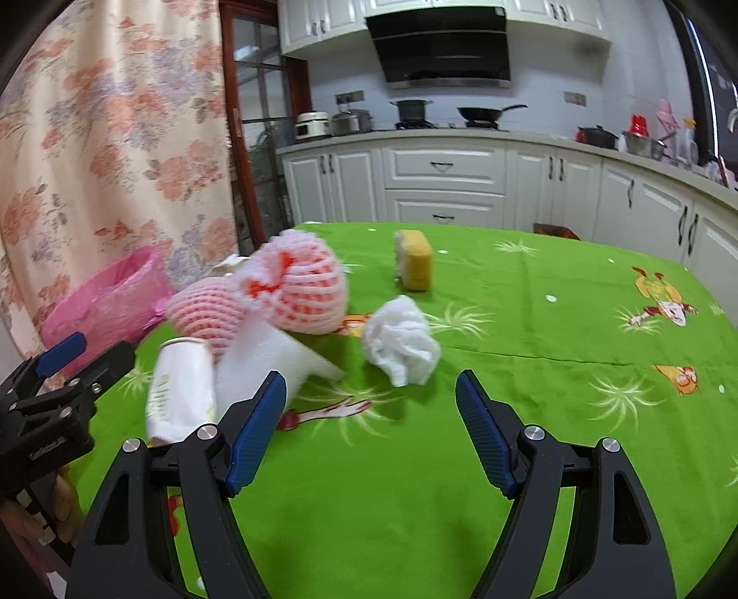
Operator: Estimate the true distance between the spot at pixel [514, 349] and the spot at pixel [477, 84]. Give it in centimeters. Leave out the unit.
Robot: 212
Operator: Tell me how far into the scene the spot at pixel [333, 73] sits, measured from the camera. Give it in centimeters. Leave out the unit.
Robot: 178
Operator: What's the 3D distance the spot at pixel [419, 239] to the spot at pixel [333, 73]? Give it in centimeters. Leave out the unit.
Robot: 241
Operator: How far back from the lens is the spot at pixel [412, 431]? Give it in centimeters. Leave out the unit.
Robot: 16
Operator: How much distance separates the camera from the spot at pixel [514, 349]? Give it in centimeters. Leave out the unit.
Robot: 21
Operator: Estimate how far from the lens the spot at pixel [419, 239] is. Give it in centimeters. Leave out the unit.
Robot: 29
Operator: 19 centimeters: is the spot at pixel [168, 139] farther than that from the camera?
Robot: Yep
